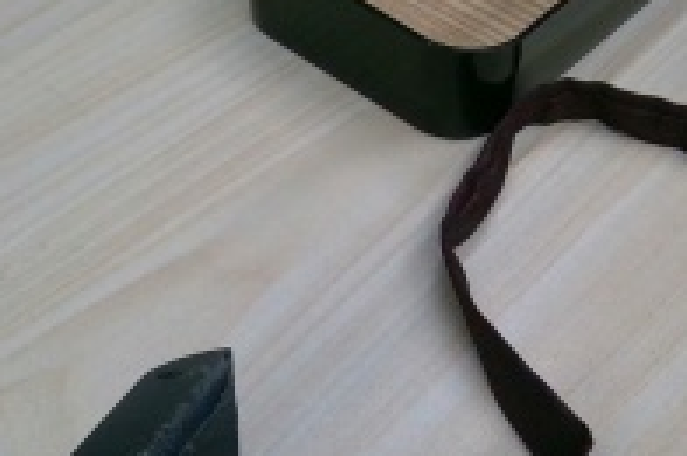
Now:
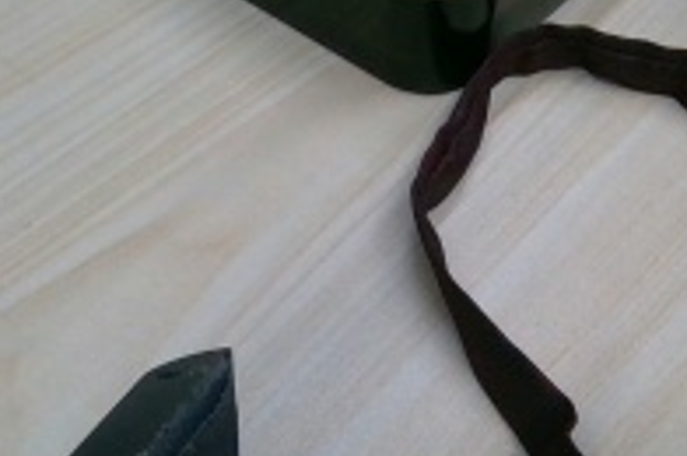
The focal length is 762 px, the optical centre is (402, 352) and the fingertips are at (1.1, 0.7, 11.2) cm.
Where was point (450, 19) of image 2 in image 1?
[478, 71]
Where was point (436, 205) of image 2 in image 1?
[462, 241]
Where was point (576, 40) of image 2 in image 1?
[593, 94]
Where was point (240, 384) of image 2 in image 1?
[276, 402]
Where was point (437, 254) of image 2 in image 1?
[462, 285]
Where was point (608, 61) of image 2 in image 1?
[622, 114]
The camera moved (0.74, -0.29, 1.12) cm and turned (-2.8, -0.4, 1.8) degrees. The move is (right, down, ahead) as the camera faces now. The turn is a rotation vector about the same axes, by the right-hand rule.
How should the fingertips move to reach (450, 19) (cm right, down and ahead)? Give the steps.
Match in image 1: (478, 71)
Lens distortion: small
Corrected for the turn = (478, 71) rotated by (2.8, 0.4, -1.8) degrees = (475, 25)
Shift in x = 475 - 450 = 25 px
Pixels from centre = 475 - 402 = 73 px
Depth = (focal length · move right - pixels from centre · move ahead) / shift = (762 · 0.74 - 73 · 1.12) / 25 = (563.88 - 81.76) / 25 = 482.12 / 25 = 19.3 cm
Right of the camera = (x - centre x) · depth / focal length = (450 - 402) · 19.3 / 762 = 1.2 cm
Down from the camera = (y - centre y) · depth / focal length = (19 - 352) · 19.3 / 762 = -8.4 cm
From the fingertips = (right, down, depth) - fingertips = (1.2, -8.4, 19.3) - (1.1, 0.7, 11.2) = (0.1, -9.1, 8.1) cm
Between the fingers? no
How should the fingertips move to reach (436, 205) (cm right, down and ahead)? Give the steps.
Match in image 1: (462, 241)
Lens distortion: small
Corrected for the turn = (462, 241) rotated by (2.8, 0.4, -1.8) degrees = (464, 201)
Shift in x = 464 - 436 = 28 px
Pixels from centre = 464 - 402 = 62 px
Depth = (focal length · move right - pixels from centre · move ahead) / shift = (762 · 0.74 - 62 · 1.12) / 28 = (563.88 - 69.44) / 28 = 494.44 / 28 = 17.7 cm
Right of the camera = (x - centre x) · depth / focal length = (436 - 402) · 17.7 / 762 = 0.8 cm
Down from the camera = (y - centre y) · depth / focal length = (205 - 352) · 17.7 / 762 = -3.4 cm
From the fingertips = (right, down, depth) - fingertips = (0.8, -3.4, 17.7) - (1.1, 0.7, 11.2) = (-0.3, -4.1, 6.5) cm
Between the fingers? no
